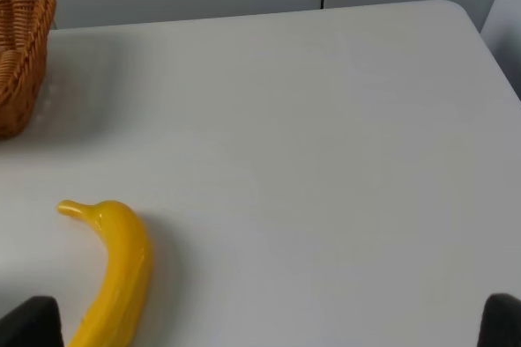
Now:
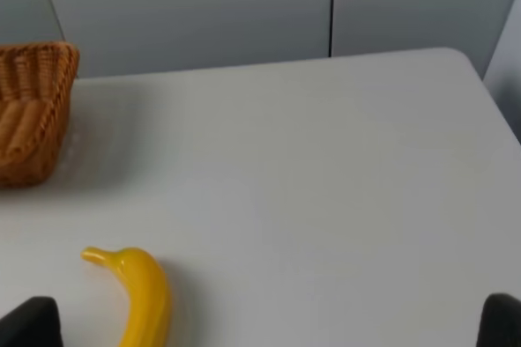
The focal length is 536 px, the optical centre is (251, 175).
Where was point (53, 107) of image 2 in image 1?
[27, 56]
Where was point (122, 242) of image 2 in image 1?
[100, 196]
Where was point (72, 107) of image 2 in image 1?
[49, 58]
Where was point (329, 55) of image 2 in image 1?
[321, 7]
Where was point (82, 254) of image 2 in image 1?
[58, 208]
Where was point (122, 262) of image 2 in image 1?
[100, 215]
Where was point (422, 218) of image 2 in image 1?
[414, 171]
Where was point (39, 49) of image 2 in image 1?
out of view
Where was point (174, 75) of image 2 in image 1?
[157, 25]
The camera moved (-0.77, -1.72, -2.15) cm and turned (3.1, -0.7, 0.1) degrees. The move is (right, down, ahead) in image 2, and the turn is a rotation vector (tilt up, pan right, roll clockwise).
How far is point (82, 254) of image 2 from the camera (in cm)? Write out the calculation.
Match in image 1: (58, 208)
Lens distortion: small
Corrected for the turn = (58, 208) rotated by (-3.1, 0.7, -0.1) degrees = (65, 237)
Parallax in x = 65 - 82 = -17 px
Pixels from centre = 65 - 251 = -186 px
Depth = (focal length * move right - pixels from centre * move ahead) / parallax = (536 * (-0.77) - (-186) * (-2.15)) / (-17) = (-412.72 - 399.9) / (-17) = -812.62 / (-17) = 47.8 cm
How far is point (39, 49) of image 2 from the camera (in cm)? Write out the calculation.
Match in image 1: out of view, so can't triangulate
Depth ≈ 61.8 cm
